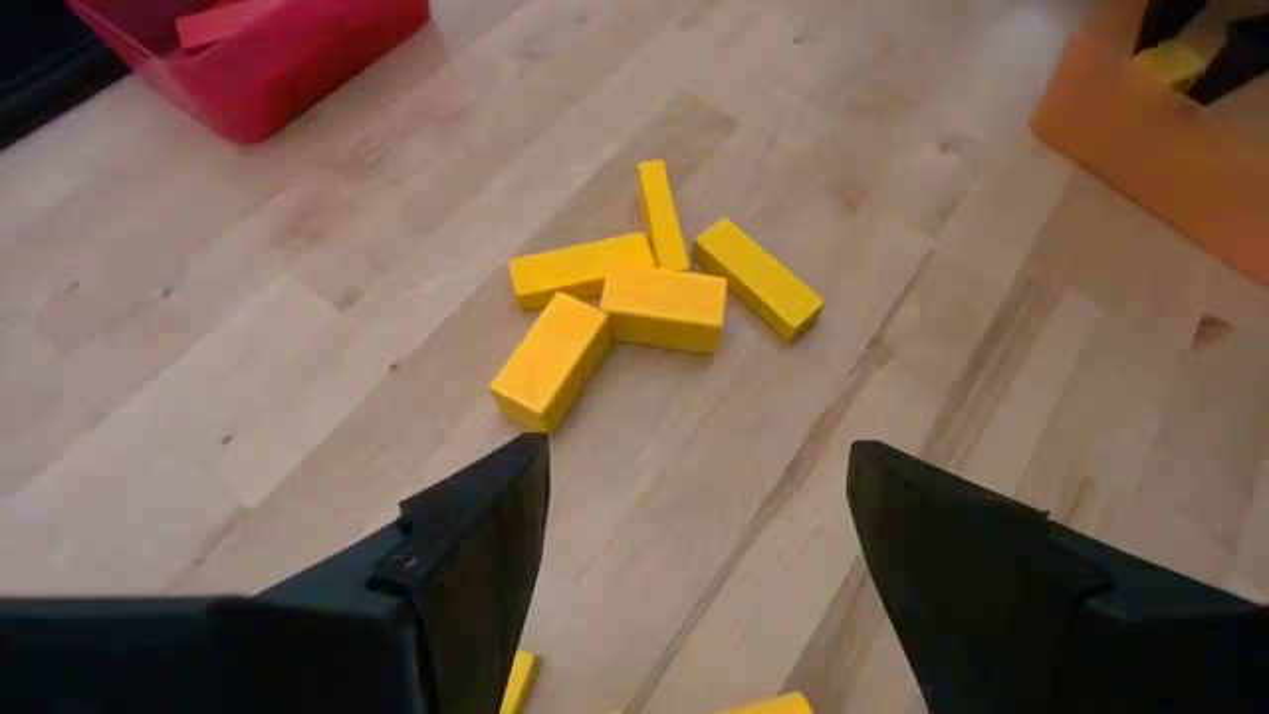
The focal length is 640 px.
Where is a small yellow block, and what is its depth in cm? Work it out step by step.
Location: (570, 268)
Endpoints: (512, 285), (652, 257)
Size in the image = sqrt((652 - 512)^2 + (285 - 257)^2) = 143 px
True size: about 7.5 cm
Depth = focal length * true size / size in the image = 640 * 7.5 / 143 = 33.6 cm
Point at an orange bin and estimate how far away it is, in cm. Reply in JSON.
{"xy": [1186, 165], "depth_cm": 35.3}
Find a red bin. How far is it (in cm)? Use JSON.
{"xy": [244, 82], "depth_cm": 36.4}
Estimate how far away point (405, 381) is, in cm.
32.3
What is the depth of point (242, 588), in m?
0.278
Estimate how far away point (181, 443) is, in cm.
30.7
